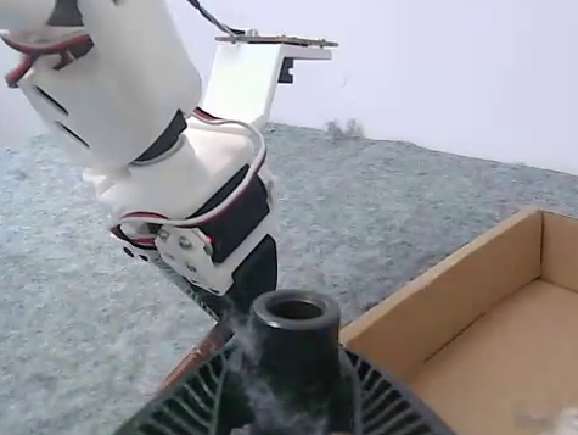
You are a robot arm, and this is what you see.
[INFO] distance camera to the black sleeve at pixel <293, 338> (inches): 3.9
[INFO] the surface at <432, 79> vs the surface at <56, 345> nearer: surface at <56, 345>
[INFO] deeper object, the surface at <71, 289> vs the surface at <516, 369>: surface at <71, 289>
[INFO] lens-to-surface at <455, 208> distance (inches): 14.0
[INFO] lens-to-surface at <366, 94> distance (inches): 18.8
